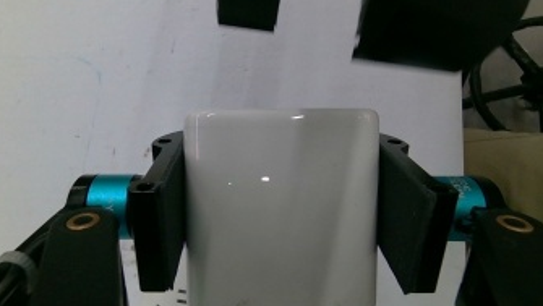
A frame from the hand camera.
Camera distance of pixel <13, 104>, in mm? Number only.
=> 310
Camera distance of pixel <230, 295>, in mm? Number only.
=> 77
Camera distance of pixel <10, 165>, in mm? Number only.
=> 296
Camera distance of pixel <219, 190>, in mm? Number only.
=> 73
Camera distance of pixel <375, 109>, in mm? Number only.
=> 281
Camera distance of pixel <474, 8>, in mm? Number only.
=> 66
